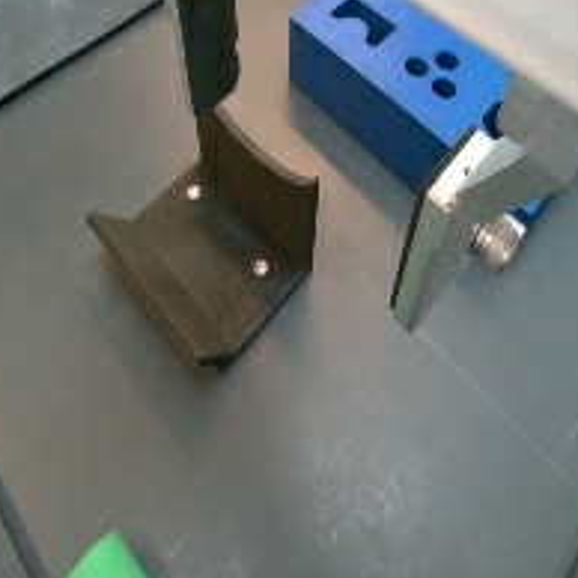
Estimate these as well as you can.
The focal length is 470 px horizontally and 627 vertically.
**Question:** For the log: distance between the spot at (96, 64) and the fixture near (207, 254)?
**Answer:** Approximately 0.215 m.

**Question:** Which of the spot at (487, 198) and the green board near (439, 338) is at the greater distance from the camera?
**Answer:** No green board in view.

